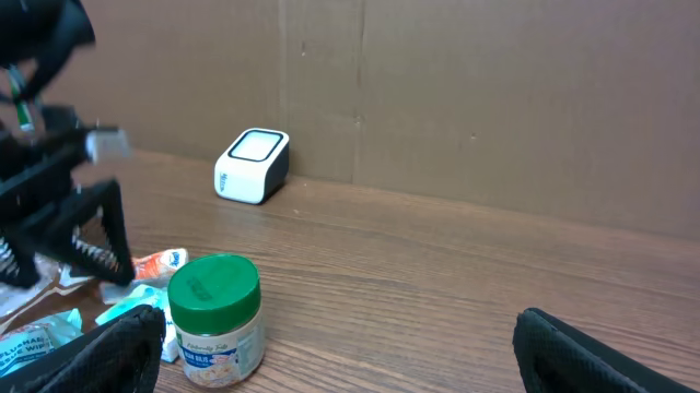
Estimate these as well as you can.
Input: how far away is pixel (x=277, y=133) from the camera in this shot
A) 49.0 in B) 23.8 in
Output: B
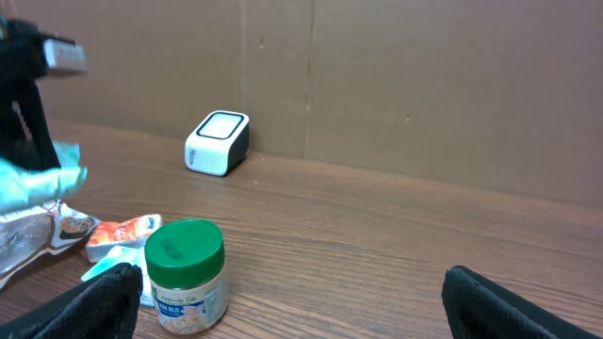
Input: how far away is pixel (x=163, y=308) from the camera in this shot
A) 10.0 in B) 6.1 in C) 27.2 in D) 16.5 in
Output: A
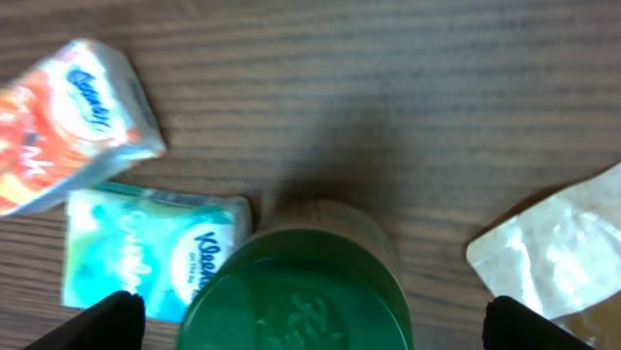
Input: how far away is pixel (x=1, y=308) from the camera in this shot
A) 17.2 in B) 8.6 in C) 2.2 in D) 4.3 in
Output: B
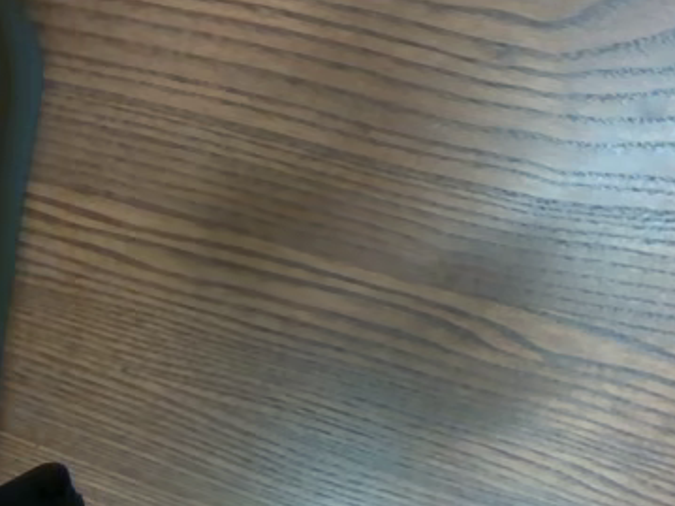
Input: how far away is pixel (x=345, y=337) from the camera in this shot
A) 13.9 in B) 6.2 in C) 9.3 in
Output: C
